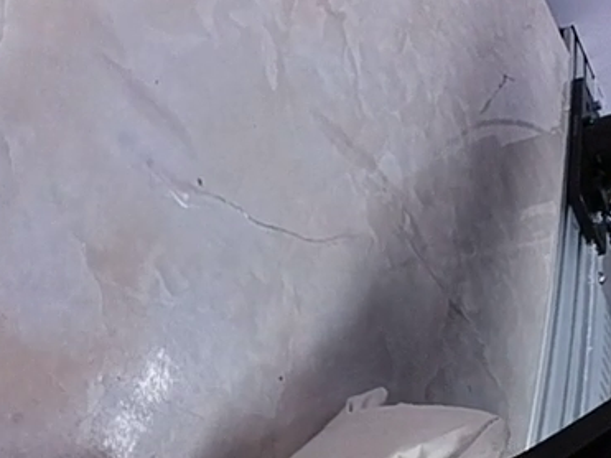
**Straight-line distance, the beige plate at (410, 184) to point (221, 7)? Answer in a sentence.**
I can't see the beige plate here.

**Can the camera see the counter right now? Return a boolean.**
true

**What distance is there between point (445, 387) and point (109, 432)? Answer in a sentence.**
The distance separating point (445, 387) and point (109, 432) is roughly 13.5 centimeters.

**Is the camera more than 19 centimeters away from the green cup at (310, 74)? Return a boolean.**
This photo doesn't show any green cup.

